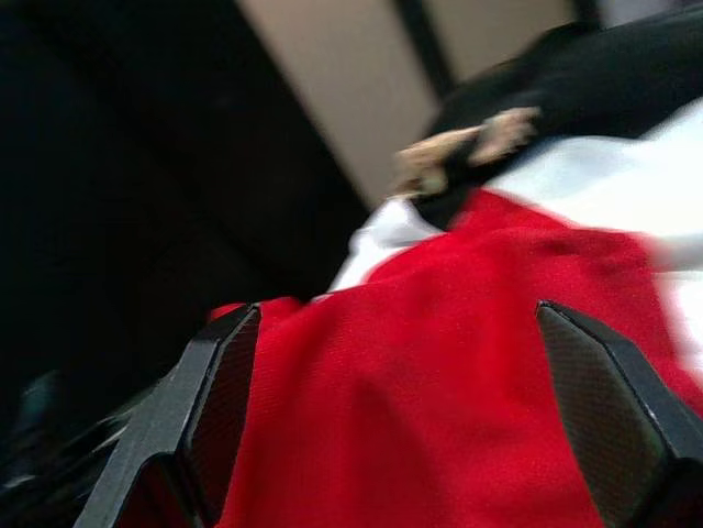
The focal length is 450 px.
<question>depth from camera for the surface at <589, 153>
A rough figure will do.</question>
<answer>22 centimeters</answer>
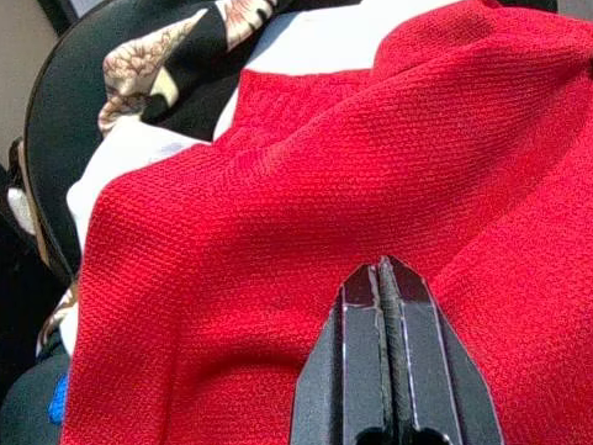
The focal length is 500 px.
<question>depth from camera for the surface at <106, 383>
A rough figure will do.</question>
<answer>12 centimeters</answer>
